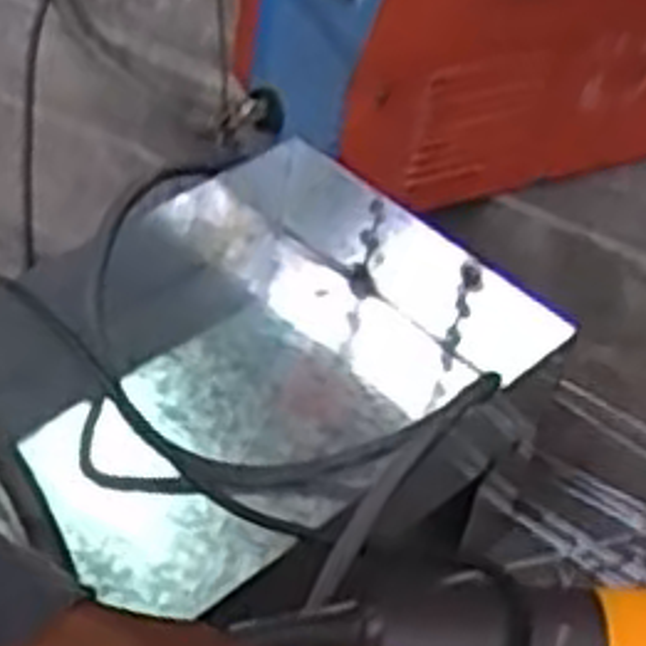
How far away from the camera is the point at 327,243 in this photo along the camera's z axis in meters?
0.878

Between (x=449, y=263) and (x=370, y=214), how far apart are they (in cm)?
6.1

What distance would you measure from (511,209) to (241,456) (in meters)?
0.288

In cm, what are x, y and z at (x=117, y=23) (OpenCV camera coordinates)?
(-14.9, -21.7, 103.4)

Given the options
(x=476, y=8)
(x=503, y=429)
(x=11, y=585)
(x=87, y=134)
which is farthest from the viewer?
(x=87, y=134)

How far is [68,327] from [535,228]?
0.368 meters

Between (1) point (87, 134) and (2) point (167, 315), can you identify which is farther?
(1) point (87, 134)

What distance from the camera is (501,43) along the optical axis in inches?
33.80

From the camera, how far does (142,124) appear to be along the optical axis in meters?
1.057

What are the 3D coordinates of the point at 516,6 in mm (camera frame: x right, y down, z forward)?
(113, -185, 841)

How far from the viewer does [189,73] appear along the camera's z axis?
101.1 centimetres

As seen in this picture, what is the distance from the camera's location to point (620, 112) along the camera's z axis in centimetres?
94.6

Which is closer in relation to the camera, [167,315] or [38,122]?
[167,315]

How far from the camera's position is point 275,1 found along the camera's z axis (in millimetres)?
902

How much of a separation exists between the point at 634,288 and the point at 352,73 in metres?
0.242

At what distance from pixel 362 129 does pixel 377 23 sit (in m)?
0.070

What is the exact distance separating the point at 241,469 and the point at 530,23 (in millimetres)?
324

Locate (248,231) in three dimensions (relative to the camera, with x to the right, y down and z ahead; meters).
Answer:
(-0.046, -0.057, 0.891)

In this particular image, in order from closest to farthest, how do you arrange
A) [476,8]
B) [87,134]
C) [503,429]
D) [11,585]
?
[11,585], [476,8], [503,429], [87,134]

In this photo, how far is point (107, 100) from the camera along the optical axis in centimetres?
105.7

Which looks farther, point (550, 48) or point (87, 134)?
point (87, 134)

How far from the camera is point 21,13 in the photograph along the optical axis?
1.039 metres

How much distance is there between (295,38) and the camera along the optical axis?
2.903 feet
